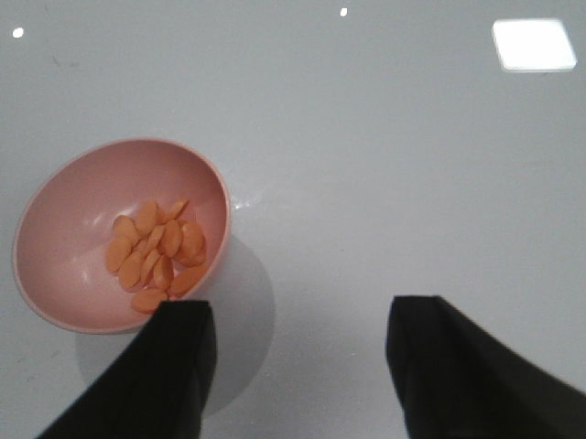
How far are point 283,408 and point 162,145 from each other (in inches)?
7.66

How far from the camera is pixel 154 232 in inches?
12.73

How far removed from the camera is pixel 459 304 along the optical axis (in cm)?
31.0

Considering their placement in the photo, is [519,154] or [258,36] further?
[258,36]

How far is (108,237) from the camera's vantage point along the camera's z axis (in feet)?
1.102

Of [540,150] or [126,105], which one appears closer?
[540,150]

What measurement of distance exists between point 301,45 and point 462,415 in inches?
16.40

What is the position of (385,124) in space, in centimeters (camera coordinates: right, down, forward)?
(8.3, -7.3, 39.2)

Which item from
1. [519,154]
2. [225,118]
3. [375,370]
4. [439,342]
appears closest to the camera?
[439,342]

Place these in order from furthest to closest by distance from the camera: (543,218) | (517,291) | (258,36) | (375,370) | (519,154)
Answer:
(258,36), (519,154), (543,218), (517,291), (375,370)

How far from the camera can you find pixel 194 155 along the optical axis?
12.30 inches

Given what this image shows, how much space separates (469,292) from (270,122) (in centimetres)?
21.4

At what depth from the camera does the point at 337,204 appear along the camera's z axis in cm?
35.4

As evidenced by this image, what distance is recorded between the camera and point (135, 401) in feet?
0.251

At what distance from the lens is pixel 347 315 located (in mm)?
310

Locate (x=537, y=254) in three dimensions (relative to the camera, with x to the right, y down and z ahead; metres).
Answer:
(0.177, 0.033, 0.324)

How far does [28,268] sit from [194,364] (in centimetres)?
23.1

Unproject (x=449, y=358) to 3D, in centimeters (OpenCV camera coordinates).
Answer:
(3.2, 3.0, 9.2)

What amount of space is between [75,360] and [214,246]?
11.8cm

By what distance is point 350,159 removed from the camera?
0.375 meters

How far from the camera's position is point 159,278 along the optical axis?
30.8 centimetres

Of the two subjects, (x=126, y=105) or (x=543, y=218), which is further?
(x=126, y=105)

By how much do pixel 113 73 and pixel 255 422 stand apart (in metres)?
0.346
